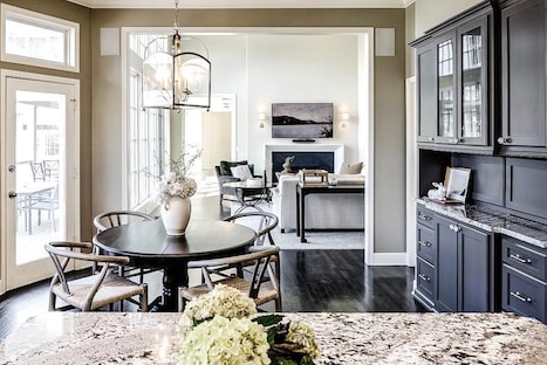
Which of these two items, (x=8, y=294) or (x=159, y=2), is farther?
(x=159, y=2)

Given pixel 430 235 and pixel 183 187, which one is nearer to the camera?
pixel 183 187

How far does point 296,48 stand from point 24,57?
8.74m

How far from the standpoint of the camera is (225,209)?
11074 millimetres

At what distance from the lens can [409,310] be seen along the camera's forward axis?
4526 mm

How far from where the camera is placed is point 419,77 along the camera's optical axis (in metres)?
4.68

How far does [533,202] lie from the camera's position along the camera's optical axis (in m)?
3.54

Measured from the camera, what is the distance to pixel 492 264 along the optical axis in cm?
335

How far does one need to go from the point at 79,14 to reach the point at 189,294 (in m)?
3.91

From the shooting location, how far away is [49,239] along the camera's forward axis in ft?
17.6

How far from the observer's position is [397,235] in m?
6.23

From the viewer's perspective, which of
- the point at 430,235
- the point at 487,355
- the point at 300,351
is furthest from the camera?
the point at 430,235

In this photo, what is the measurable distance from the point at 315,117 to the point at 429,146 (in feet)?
27.5

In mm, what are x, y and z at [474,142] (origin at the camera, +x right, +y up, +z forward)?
(1430, 284, 3673)

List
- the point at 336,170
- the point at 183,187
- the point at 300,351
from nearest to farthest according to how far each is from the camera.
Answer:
the point at 300,351 < the point at 183,187 < the point at 336,170

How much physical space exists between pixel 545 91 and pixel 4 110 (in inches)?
178

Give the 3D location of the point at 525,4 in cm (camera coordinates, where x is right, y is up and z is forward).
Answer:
(150, 107, 315)

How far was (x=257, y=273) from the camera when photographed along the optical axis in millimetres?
3079

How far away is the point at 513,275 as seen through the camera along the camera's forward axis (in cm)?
319

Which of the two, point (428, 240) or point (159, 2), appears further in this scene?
point (159, 2)

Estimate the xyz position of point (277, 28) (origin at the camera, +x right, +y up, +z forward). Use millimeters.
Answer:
(33, 1804, 5928)

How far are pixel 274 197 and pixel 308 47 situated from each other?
17.9 ft

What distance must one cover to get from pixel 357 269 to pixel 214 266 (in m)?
3.27
